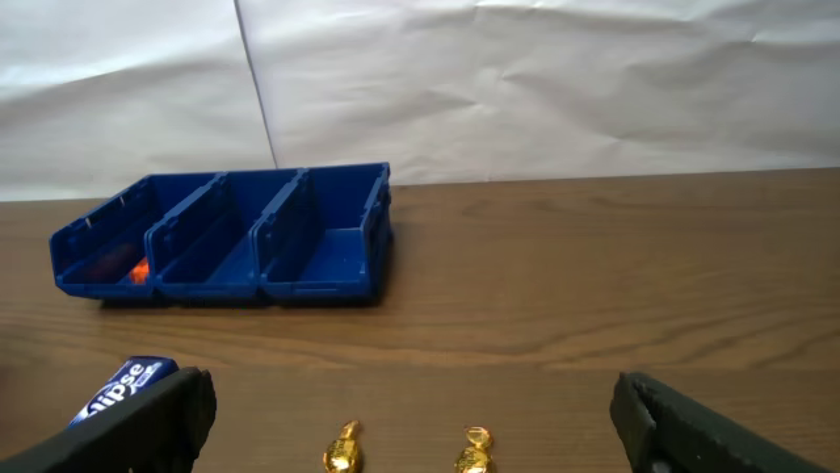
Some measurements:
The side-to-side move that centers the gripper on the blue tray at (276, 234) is 5 in to the left.
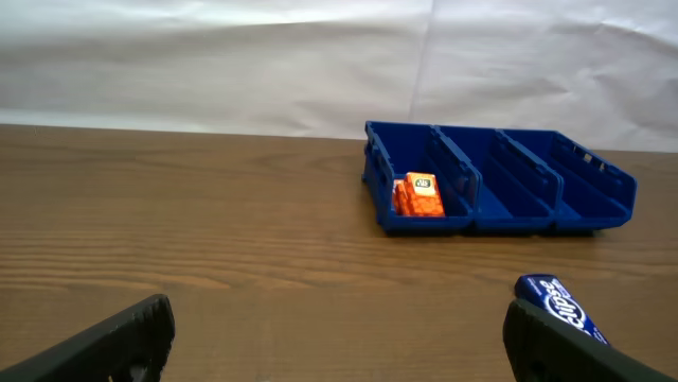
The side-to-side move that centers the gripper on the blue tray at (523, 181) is 9 in to the right.
